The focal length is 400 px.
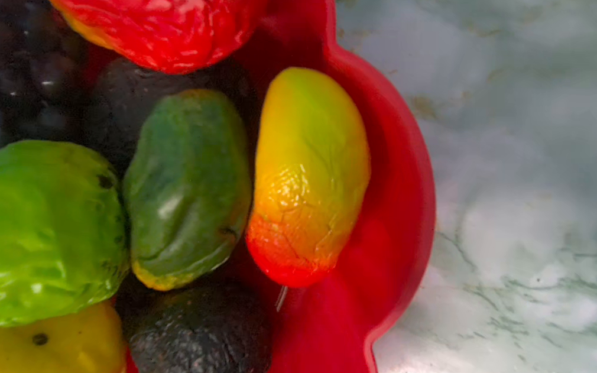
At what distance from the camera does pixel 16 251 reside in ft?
0.440

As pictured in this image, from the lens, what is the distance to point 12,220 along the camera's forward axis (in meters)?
0.135

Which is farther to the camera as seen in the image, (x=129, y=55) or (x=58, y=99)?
(x=58, y=99)

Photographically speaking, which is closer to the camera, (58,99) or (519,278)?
(519,278)

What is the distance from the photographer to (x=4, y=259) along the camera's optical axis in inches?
5.26

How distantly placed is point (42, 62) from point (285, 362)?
0.159 metres

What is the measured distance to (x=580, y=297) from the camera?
0.435 ft

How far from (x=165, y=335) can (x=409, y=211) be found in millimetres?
111

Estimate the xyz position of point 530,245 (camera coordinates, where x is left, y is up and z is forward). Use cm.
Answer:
(-8.6, -2.1, 14.0)

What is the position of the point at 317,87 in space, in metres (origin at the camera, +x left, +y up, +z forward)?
(-0.006, 0.027, 0.121)

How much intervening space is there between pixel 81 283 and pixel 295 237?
82 millimetres

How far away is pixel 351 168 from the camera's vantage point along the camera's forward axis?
0.120 metres

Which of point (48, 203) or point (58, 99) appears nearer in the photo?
point (48, 203)

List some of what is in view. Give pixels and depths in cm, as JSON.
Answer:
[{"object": "green cucumber", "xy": [187, 187], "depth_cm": 11.7}, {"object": "dark avocado", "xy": [203, 347], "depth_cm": 15.4}]

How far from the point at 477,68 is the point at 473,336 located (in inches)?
3.82

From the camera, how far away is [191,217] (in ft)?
0.400

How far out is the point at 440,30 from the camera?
0.505ft

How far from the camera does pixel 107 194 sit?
0.502 ft
